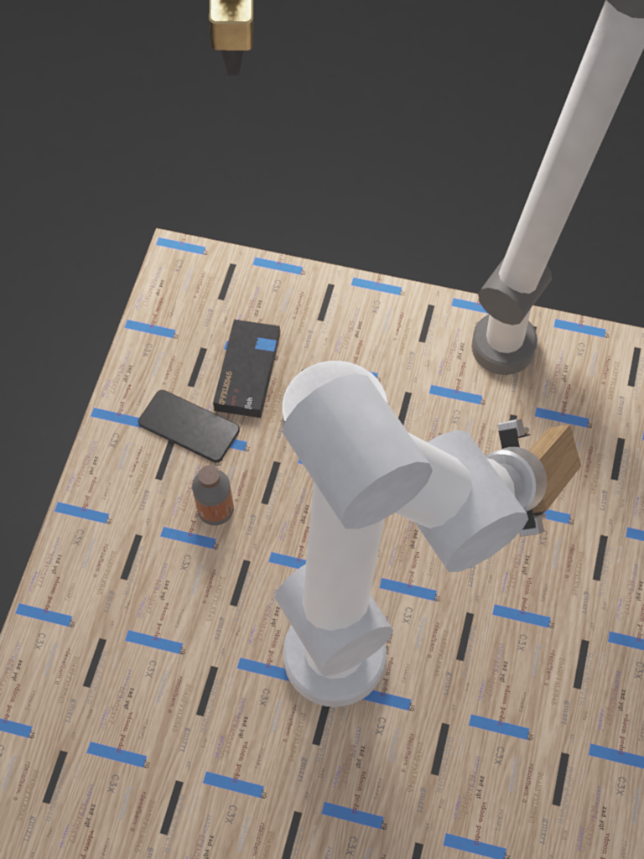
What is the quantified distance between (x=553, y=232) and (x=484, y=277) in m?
1.264

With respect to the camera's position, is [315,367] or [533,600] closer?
[533,600]

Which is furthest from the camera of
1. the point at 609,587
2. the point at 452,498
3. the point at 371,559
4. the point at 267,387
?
the point at 267,387

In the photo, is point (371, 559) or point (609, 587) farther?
point (609, 587)

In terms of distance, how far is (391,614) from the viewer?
1960mm

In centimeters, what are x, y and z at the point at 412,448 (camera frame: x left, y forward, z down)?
(-8.9, 136.9, 1.9)

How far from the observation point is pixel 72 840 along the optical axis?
182.1 centimetres

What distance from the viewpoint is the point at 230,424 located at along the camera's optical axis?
82.61 inches

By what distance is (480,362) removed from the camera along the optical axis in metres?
2.137

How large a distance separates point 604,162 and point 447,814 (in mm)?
1867

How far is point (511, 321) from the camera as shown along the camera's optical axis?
2009 millimetres

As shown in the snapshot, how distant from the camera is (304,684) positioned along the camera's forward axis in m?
1.878

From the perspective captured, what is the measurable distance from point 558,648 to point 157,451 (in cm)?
65.6

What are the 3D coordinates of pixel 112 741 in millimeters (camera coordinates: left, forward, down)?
(284, 1882, 422)

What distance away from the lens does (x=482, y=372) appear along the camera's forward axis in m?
2.142

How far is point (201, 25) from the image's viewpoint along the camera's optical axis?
11.325ft

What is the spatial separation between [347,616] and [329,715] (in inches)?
10.55
